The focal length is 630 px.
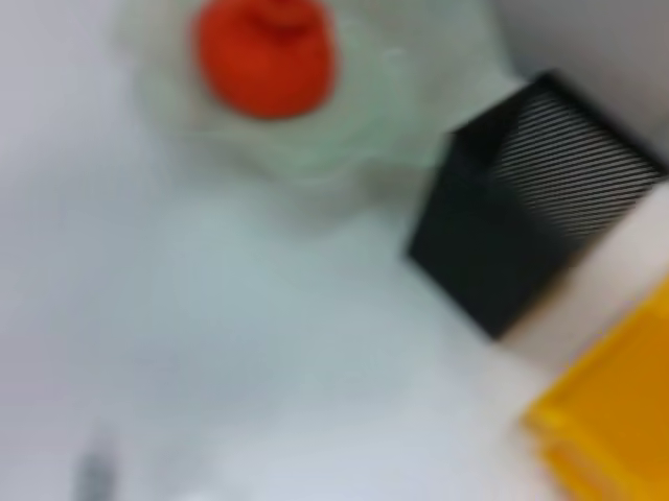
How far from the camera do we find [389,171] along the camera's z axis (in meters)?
0.391

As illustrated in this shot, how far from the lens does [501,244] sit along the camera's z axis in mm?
287

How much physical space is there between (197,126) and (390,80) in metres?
0.138

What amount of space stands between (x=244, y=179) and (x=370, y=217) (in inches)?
3.10

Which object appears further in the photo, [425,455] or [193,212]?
[193,212]

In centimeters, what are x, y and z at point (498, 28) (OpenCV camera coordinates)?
(11.3, -16.1, 46.0)

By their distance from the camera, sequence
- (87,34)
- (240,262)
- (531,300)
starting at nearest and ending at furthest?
(531,300) < (240,262) < (87,34)

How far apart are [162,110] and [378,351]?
170mm

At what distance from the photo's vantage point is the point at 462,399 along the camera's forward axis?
1.073 ft

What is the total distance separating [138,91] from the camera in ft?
1.307

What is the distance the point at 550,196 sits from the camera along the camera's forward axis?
1.117ft

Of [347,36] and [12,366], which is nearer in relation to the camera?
[12,366]

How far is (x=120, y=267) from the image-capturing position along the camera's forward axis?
340mm

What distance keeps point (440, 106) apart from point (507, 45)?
0.336 ft

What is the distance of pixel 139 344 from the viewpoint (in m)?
0.322

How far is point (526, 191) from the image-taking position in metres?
0.350

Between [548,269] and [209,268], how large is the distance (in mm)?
177

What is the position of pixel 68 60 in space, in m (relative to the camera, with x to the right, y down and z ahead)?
(-0.172, -0.121, 0.403)

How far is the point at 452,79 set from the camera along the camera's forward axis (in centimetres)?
39.8

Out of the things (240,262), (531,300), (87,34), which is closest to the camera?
(531,300)

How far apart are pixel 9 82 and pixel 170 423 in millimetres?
236

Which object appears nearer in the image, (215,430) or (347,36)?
(215,430)

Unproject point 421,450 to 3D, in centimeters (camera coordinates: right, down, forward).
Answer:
(3.9, 9.8, 31.2)
